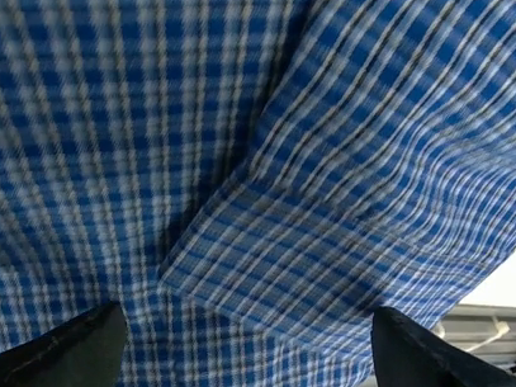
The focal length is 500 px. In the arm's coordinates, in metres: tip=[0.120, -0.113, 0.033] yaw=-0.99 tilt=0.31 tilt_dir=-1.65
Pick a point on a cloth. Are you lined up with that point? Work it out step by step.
Cloth: at (254, 147)
Where the gripper would land: (245, 315)
Error right in the image ≈ 0.008 m
Error up in the image ≈ 0.056 m
Image right, in the arm's axes = (cos(yaw), sin(yaw)) = (cos(-0.99), sin(-0.99)) = (0.549, -0.836)
Image up, in the arm's axes = (-sin(yaw), cos(yaw)) = (0.836, 0.549)
Move = error right × image right + error up × image up = 0.008 × (0.549, -0.836) + 0.056 × (0.836, 0.549) = (0.051, 0.024) m
New position = tip + move = (0.120, -0.113) + (0.051, 0.024) = (0.171, -0.089) m
Length of the move = √(0.051² + 0.024²) = 0.056 m
Lined up (within 0.02 m)? 0.056 ≥ 0.02, so no
